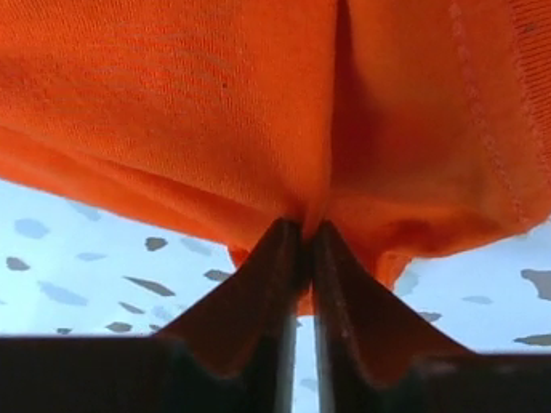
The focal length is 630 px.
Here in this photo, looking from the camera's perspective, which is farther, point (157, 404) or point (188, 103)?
point (188, 103)

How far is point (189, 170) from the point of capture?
13.8 centimetres

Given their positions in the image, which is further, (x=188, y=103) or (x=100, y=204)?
(x=100, y=204)

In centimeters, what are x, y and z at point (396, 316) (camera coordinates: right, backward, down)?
(1.7, -8.9, 1.5)

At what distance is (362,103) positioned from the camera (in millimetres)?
123

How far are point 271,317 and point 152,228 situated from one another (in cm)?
10.5

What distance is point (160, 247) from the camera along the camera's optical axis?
0.20 metres

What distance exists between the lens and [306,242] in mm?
141

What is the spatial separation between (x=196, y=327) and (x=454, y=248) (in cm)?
8.3

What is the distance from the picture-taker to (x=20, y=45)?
12.6cm

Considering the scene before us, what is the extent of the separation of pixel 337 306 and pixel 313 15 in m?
0.05

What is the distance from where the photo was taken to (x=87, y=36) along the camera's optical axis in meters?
0.12

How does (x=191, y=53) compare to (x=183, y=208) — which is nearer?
(x=191, y=53)

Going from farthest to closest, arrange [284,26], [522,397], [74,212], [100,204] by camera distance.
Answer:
[74,212] → [100,204] → [284,26] → [522,397]

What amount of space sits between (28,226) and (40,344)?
18.4 cm

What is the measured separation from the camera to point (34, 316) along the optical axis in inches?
10.67

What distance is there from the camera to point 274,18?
111 millimetres

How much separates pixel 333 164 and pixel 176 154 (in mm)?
34

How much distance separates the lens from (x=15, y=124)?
138mm

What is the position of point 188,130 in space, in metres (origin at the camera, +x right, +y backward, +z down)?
(-0.018, -0.132, -0.016)

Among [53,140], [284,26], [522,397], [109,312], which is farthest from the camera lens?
[109,312]

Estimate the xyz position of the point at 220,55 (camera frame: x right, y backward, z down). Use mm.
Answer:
(-10, -118, -29)
